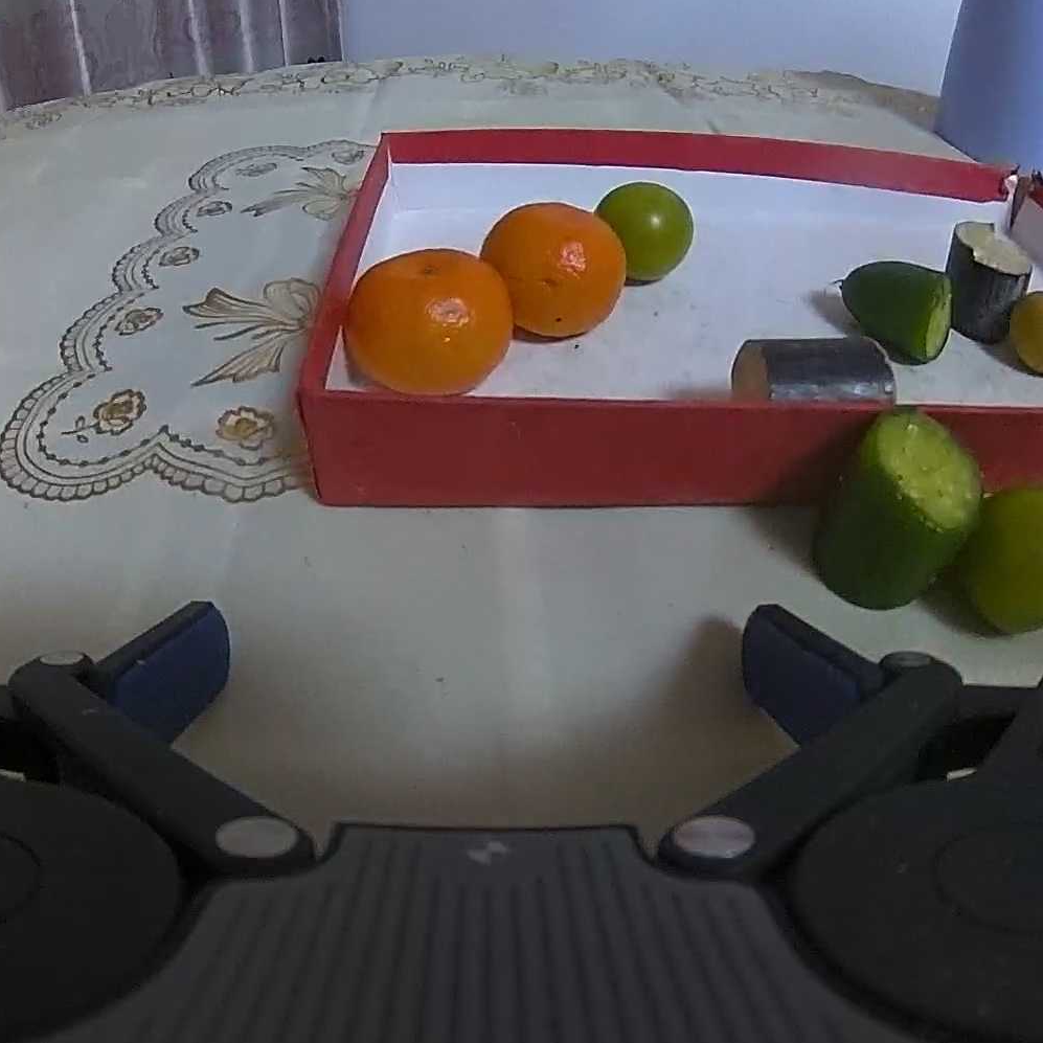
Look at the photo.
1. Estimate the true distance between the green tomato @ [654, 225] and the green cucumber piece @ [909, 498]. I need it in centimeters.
The distance is about 14cm.
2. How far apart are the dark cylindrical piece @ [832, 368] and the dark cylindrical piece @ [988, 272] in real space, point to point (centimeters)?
About 13cm.
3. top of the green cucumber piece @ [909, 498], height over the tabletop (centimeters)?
Its top is 3cm up.
